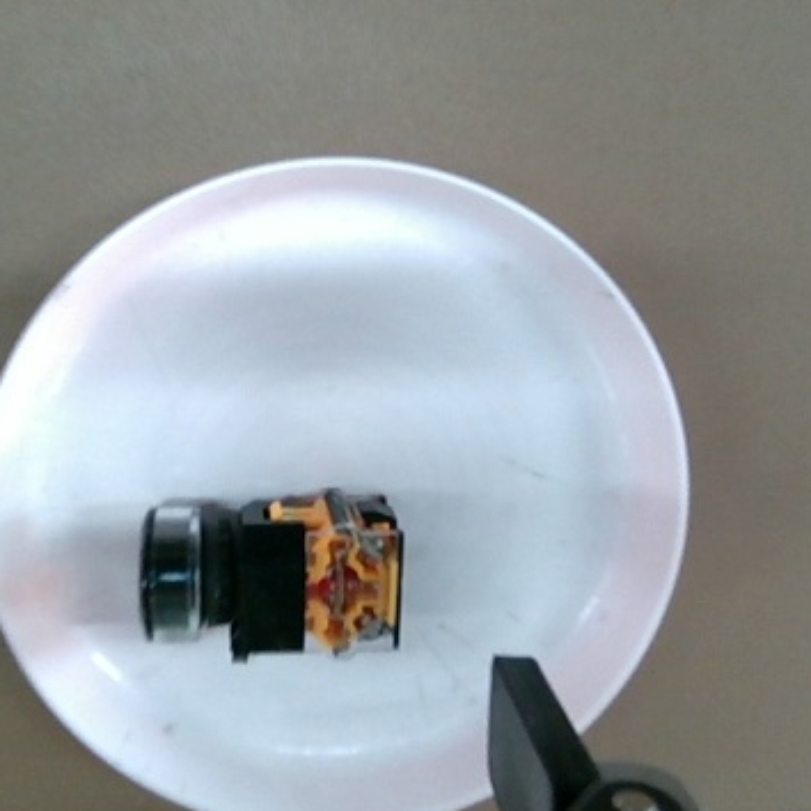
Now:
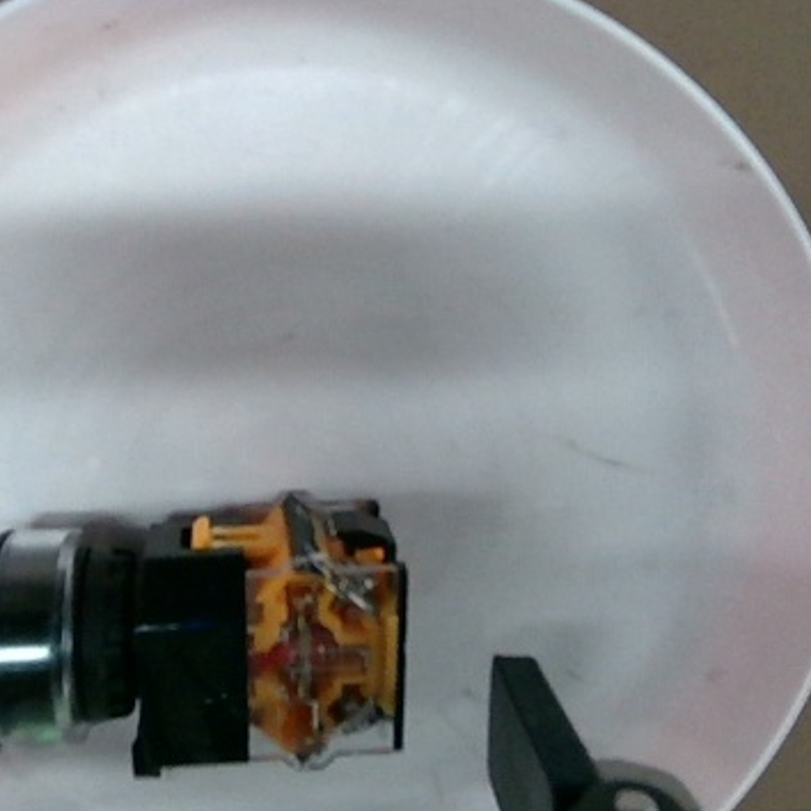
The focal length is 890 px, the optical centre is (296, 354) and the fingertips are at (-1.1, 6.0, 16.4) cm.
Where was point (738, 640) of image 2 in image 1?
[616, 594]
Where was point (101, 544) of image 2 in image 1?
[213, 515]
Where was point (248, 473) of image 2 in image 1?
[302, 475]
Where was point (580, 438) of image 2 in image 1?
[517, 458]
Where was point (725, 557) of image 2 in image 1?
[608, 540]
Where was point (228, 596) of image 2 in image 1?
[294, 550]
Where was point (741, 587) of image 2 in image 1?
[617, 560]
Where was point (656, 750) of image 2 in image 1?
[562, 667]
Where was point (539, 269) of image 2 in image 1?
[490, 349]
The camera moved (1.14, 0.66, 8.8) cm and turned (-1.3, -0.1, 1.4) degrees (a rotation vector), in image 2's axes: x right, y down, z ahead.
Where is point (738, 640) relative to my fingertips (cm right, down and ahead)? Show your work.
Same point in image 1: (616, 594)
Lens distortion: small
Without the rotation = (616, 594) rotated by (1.3, 0.1, -1.4) degrees = (621, 565)
Parallax in x = 621 − 738 = -117 px
Pixels from centre = 621 − 296 = 325 px
Depth = (focal length × move right − pixels from centre × move ahead) ÷ parallax = (890 × 1.14 − 325 × 8.8) ÷ (-117) = (1014.6 − 2860) ÷ (-117) = -1845.4 ÷ (-117) = 15.8 cm
Right of the camera = (x − centre x) × depth ÷ focal length = (738 − 296) × 15.8 ÷ 890 = 7.8 cm
Down from the camera = (y − centre y) × depth ÷ focal length = (640 − 354) × 15.8 ÷ 890 = 5.1 cm
Offset = (right, down, depth) − fingertips = (7.8, 5.1, 15.8) − (-1.1, 6.0, 16.4) = (8.9, -0.9, -0.6) cm
Between the fingers? no
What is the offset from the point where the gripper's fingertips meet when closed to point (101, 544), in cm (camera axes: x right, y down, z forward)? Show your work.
Same point in image 1: (213, 515)
Lens distortion: small
Without the rotation = (213, 515) rotated by (1.3, 0.1, -1.4) degrees = (219, 496)
Parallax in x = 219 − 101 = 118 px
Pixels from centre = 219 − 296 = -77 px
Depth = (focal length × move right − pixels from centre × move ahead) ÷ parallax = (890 × 1.14 − (-77) × 8.8) ÷ 118 = (1014.6 − (-677.6)) ÷ 118 = 1692.2 ÷ 118 = 14.3 cm
Right of the camera = (x − centre x) × depth ÷ focal length = (101 − 296) × 14.3 ÷ 890 = -3.1 cm
Down from the camera = (y − centre y) × depth ÷ focal length = (544 − 354) × 14.3 ÷ 890 = 3.1 cm
Offset = (right, down, depth) − fingertips = (-3.1, 3.1, 14.3) − (-1.1, 6.0, 16.4) = (-2.0, -2.9, -2.1) cm
Between the fingers? no
